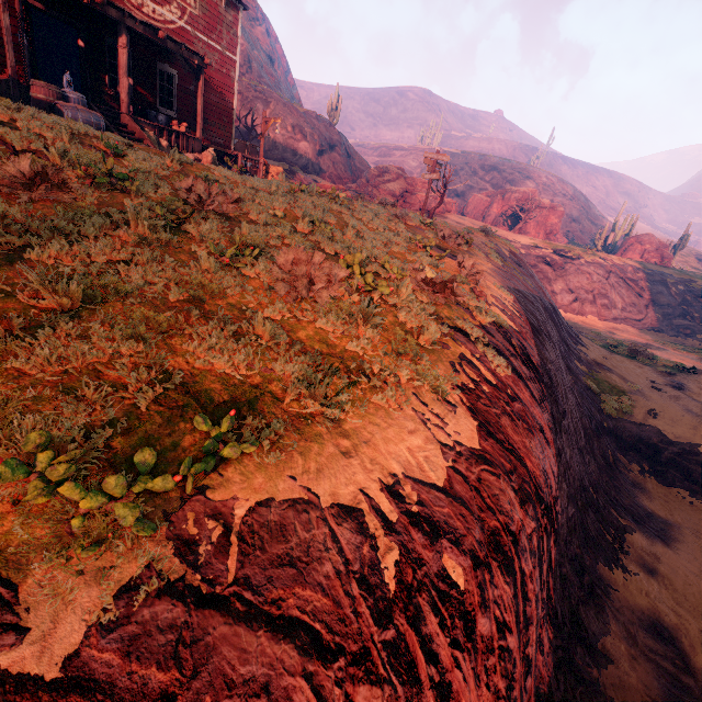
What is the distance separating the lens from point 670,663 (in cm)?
695

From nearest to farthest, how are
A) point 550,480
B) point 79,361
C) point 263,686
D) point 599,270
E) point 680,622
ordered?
point 263,686, point 79,361, point 550,480, point 680,622, point 599,270

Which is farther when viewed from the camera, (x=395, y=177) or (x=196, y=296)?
(x=395, y=177)

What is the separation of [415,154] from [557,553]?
235ft

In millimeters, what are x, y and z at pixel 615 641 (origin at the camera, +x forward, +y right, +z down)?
(6945, 5242, 5741)

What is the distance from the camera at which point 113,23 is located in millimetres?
12289

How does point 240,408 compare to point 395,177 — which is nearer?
point 240,408

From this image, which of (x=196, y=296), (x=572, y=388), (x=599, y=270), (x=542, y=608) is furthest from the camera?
(x=599, y=270)

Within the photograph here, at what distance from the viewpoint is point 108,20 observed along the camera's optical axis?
12.1m

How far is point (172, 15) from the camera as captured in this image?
1391cm

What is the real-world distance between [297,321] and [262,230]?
3338 mm

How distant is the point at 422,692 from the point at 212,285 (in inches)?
192

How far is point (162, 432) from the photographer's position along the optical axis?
3.01 m

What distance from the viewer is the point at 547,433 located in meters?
6.97

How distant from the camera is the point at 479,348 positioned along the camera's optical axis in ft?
22.1

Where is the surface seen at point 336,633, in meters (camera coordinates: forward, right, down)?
(2.50, -0.11, 2.01)

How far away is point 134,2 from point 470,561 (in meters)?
19.4

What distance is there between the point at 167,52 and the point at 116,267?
15.0 m

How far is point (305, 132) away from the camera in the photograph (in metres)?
33.6

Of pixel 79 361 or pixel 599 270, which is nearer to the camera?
pixel 79 361

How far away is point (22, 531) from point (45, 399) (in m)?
1.02

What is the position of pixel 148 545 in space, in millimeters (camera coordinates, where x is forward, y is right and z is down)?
(2350, -1355, 1303)

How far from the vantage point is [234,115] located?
59.0 ft
